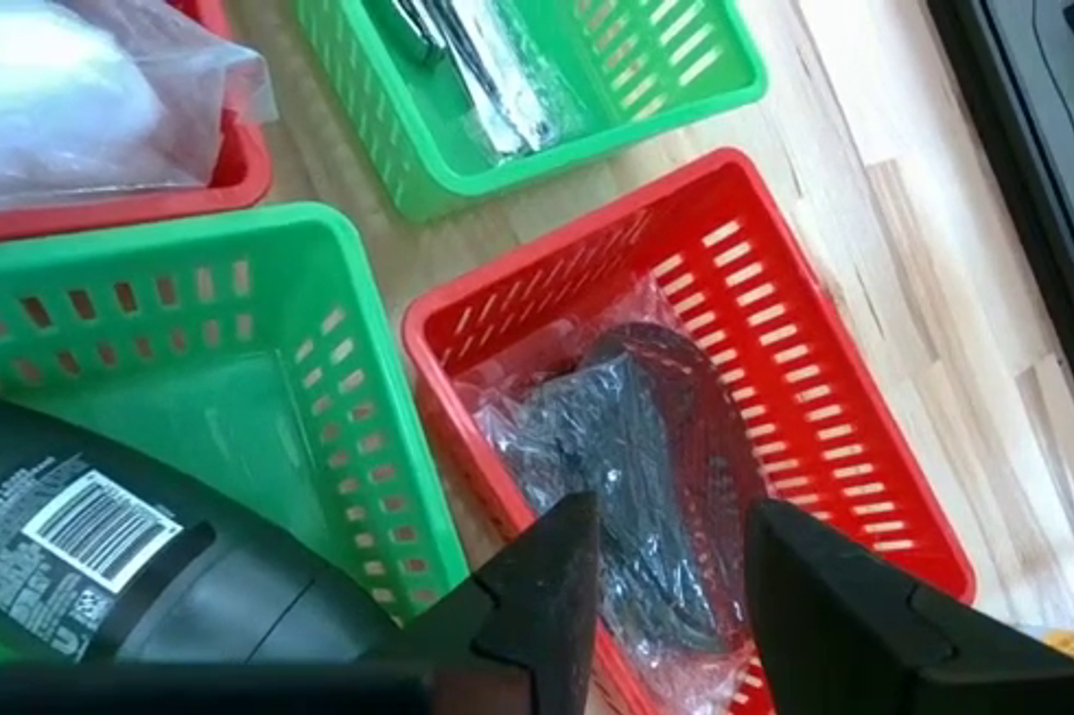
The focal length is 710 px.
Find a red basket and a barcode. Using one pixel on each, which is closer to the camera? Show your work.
Red basket: pixel (694, 232), depth ≈ 21.5 cm
Barcode: pixel (95, 525), depth ≈ 13.2 cm
Depths: 13.2 < 21.5
Answer: barcode
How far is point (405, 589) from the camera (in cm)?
16.1
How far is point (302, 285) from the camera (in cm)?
15.6
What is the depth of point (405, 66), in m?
0.211
